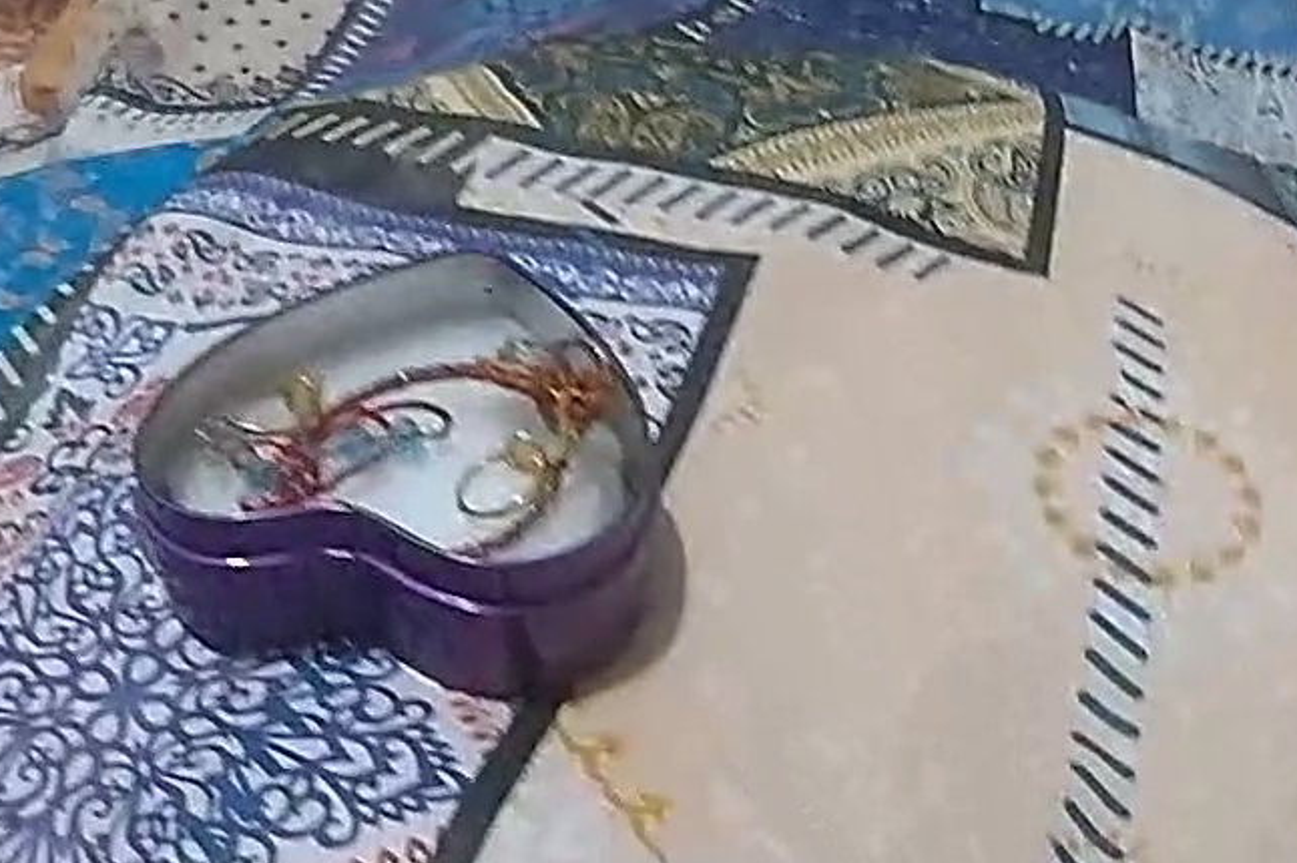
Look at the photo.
Q: With the gripper camera view in mind, would the purple heart-shaped tin at (x=410, y=514) be narrower than 60 millimetres? Yes or no?
A: no
Q: To get the purple heart-shaped tin at (x=410, y=514) to the horizontal middle of the wrist-camera image, which way does it need to be moved sideways?
A: right
